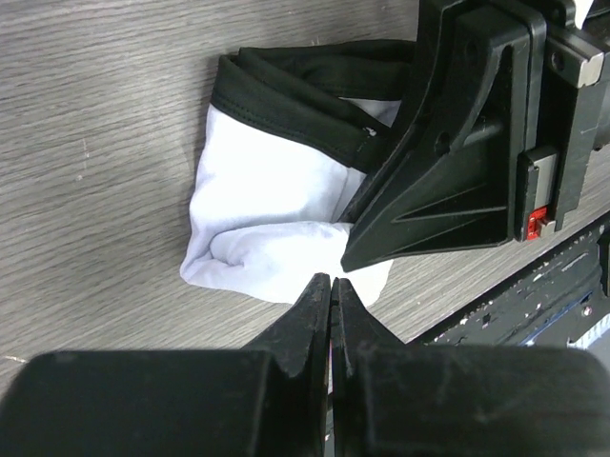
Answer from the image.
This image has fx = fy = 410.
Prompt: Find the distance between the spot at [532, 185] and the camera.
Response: About 15.0 cm.

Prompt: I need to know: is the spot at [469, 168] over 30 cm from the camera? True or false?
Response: False.

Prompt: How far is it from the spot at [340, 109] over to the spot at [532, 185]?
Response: About 8.9 cm.

